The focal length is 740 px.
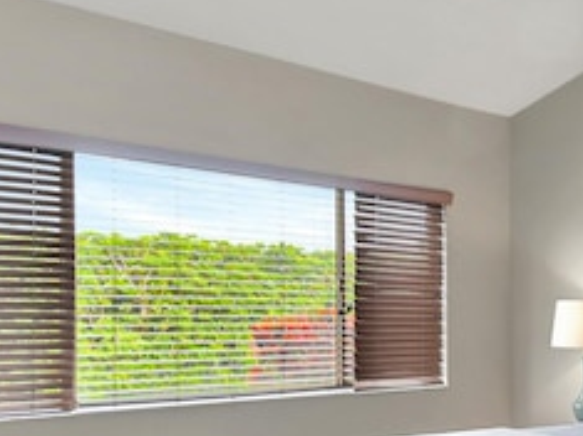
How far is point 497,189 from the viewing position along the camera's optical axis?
438 centimetres

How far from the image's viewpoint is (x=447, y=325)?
4.13 metres

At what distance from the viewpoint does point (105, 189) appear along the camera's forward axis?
3469 mm

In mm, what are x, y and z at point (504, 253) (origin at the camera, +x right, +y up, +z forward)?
(1277, -201, 4363)

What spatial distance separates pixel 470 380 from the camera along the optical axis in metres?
4.14

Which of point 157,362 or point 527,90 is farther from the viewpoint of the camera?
point 527,90

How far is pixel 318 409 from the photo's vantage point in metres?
3.72

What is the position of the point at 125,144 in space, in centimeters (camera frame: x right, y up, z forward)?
(-64, 28, 346)

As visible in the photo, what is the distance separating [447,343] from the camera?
4117 millimetres

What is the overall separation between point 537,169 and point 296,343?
174cm

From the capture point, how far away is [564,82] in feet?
13.5

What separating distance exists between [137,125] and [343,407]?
161 centimetres

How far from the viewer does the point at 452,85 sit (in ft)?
13.3

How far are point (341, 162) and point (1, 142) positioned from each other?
57.3 inches

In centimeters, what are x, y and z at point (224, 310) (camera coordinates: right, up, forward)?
(-29, -44, 363)

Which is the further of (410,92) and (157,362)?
(410,92)

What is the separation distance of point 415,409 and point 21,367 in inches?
74.1

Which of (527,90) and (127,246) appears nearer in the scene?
(127,246)

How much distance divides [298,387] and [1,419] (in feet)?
4.19

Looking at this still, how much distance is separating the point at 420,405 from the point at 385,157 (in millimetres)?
1353

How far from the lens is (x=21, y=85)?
3329mm
